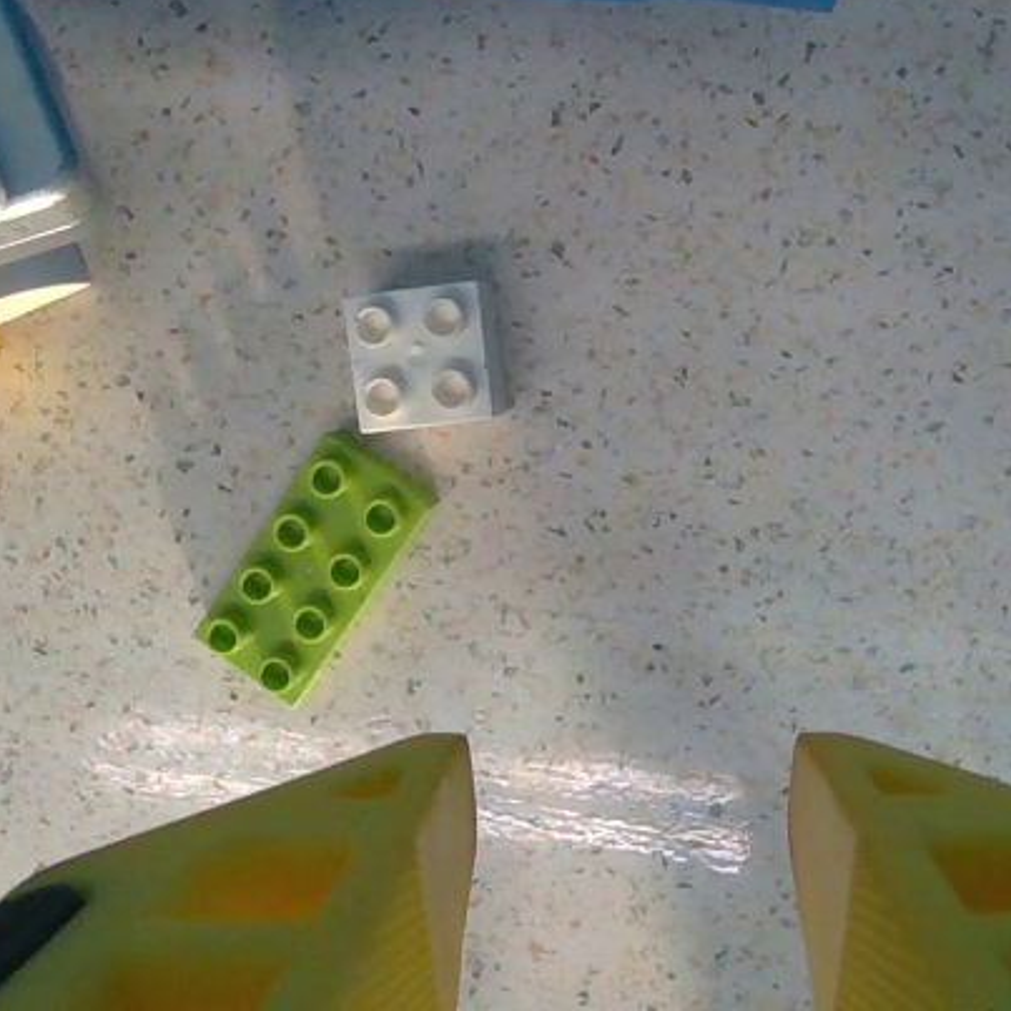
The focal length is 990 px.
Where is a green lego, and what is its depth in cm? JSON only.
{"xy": [314, 568], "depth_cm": 23.8}
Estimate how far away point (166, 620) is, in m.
0.254
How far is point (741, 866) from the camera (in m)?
0.246
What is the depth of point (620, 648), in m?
0.244
